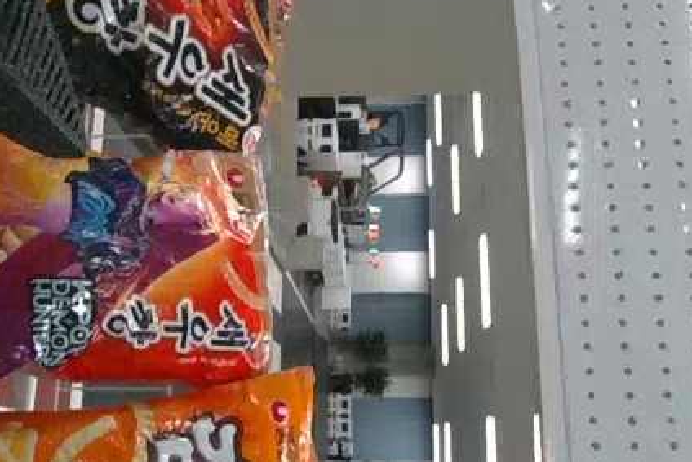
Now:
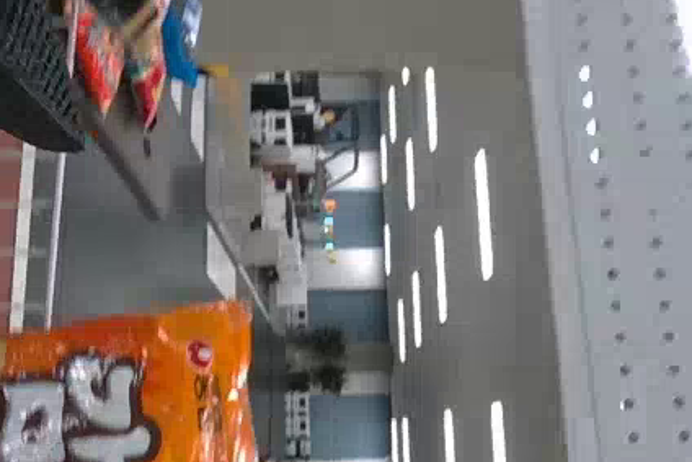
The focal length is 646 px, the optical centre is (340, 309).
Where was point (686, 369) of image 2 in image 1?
[641, 421]
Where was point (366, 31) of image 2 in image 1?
[411, 57]
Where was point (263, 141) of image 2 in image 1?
[309, 148]
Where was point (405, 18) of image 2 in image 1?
[449, 45]
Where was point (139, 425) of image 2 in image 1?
out of view
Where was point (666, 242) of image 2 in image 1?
[630, 322]
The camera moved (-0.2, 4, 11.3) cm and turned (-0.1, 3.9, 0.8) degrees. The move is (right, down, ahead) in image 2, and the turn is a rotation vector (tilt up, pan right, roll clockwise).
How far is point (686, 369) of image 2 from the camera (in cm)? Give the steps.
Same point in image 1: (641, 421)
Lens distortion: small
With the camera's turn undone = (641, 421) rotated by (0.1, -3.9, -0.8) degrees = (590, 413)
Parallax in x = 590 - 686 = -96 px
Pixels from centre = 590 - 340 = 250 px
Depth = (focal length * move right - pixels from centre * move ahead) / parallax = (646 * (-0.2) - 250 * 11.3) / (-96) = (-129.2 - 2825) / (-96) = -2954.2 / (-96) = 30.8 cm
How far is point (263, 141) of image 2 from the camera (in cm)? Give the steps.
Same point in image 1: (309, 148)
Lens distortion: small
With the camera's turn undone = (309, 148) rotated by (0.1, -3.9, -0.8) degrees = (262, 147)
Parallax in y = 147 - 141 = 6 px, too small to triangulate
Estimated depth ≈ 677.6 cm
